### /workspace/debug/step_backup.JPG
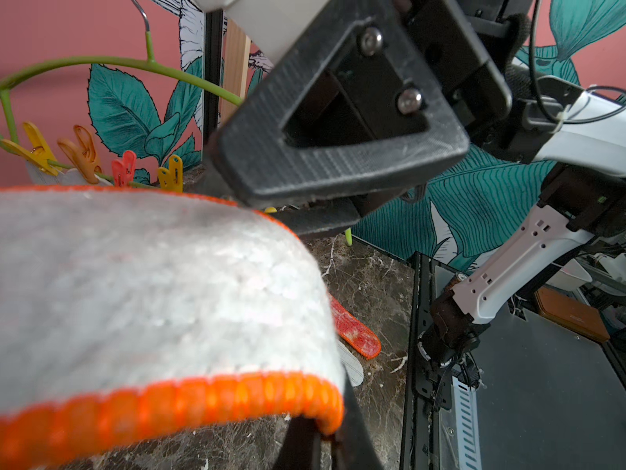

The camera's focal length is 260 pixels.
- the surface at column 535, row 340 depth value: 65.4 centimeters.
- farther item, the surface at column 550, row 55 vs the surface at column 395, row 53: The surface at column 550, row 55.
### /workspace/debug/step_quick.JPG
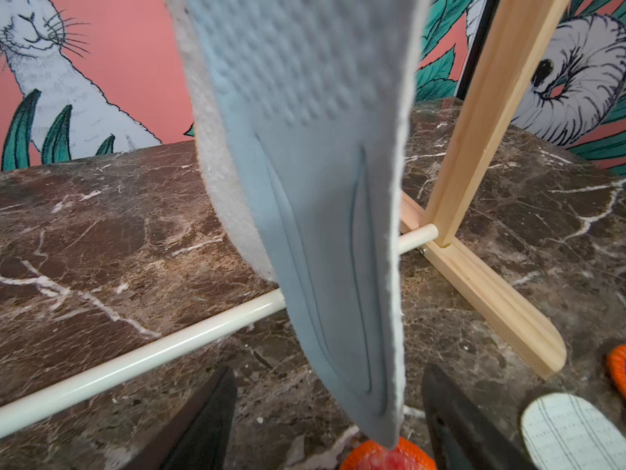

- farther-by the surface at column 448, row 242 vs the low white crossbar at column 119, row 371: 6.8 centimeters.
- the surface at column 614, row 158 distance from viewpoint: 36.8 centimeters.
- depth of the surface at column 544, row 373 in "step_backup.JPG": 58.4 centimeters.
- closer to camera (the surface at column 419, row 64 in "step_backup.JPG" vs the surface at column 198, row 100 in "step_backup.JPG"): The surface at column 419, row 64 in "step_backup.JPG".
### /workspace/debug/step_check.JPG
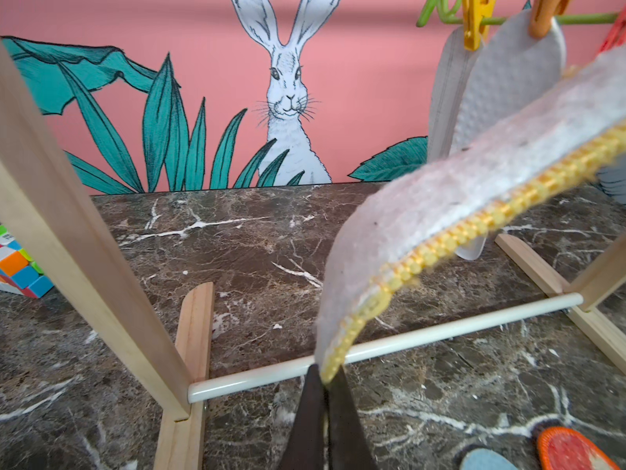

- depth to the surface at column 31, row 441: 21.4 centimeters.
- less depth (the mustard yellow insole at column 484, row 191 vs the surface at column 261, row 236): The mustard yellow insole at column 484, row 191.
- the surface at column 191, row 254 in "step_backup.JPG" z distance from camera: 5.4 centimeters.
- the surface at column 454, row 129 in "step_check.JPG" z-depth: 22.7 centimeters.
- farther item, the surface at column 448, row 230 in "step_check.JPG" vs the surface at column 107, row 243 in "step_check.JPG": The surface at column 107, row 243 in "step_check.JPG".
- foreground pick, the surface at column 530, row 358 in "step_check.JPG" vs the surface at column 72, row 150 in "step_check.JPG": The surface at column 530, row 358 in "step_check.JPG".
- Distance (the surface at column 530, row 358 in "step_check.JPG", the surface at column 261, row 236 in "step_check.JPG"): 33.8 centimeters.
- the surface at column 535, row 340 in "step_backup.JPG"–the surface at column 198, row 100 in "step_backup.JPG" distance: 109.5 centimeters.
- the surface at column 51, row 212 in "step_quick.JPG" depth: 27.2 centimeters.
